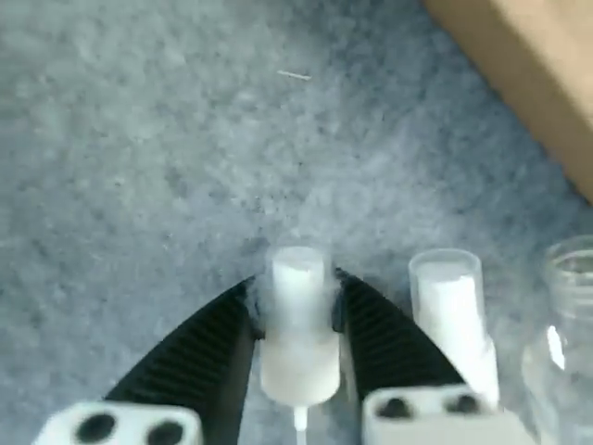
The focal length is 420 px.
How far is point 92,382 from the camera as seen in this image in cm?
13.2

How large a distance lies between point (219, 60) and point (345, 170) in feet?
0.123

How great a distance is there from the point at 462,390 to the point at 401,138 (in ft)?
0.178

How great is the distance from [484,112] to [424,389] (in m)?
0.060

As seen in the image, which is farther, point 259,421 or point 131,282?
point 259,421

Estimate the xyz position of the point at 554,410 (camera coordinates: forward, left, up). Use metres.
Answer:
(0.120, -0.074, -0.054)

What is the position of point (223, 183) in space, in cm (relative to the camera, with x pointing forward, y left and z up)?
(10.3, 1.8, 0.9)

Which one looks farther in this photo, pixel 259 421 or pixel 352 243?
pixel 259 421

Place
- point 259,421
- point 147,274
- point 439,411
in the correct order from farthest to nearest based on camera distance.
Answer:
1. point 259,421
2. point 147,274
3. point 439,411

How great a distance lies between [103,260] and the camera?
0.114m

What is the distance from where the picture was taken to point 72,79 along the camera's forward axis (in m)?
0.096

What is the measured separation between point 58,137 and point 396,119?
8.0 centimetres

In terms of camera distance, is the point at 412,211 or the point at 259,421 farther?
the point at 259,421

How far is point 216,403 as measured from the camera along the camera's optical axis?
83 millimetres

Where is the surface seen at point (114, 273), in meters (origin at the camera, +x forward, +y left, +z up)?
(0.115, 0.050, -0.014)

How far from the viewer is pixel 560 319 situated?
111mm

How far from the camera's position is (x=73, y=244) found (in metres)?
0.113

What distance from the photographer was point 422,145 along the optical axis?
9.7cm

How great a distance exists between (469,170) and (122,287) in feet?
0.314

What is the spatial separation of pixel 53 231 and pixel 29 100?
1.33 inches

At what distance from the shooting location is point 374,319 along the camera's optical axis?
103 mm

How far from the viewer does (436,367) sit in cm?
8.7

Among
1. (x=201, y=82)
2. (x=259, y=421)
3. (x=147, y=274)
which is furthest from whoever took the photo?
(x=259, y=421)
